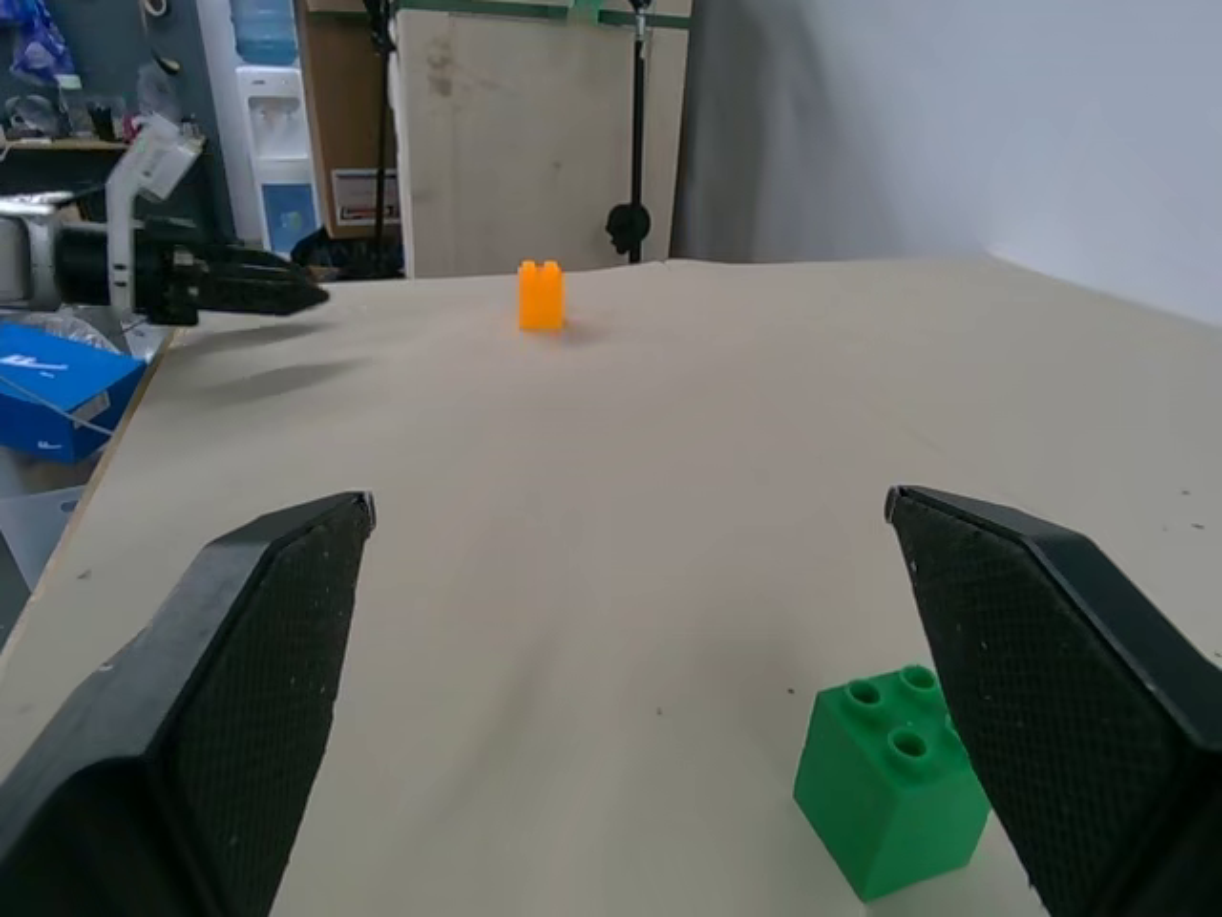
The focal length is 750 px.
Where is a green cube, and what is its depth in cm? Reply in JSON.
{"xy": [888, 791], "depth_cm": 15.5}
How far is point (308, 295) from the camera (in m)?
0.47
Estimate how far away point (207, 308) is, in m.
0.44
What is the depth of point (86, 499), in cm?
32.4
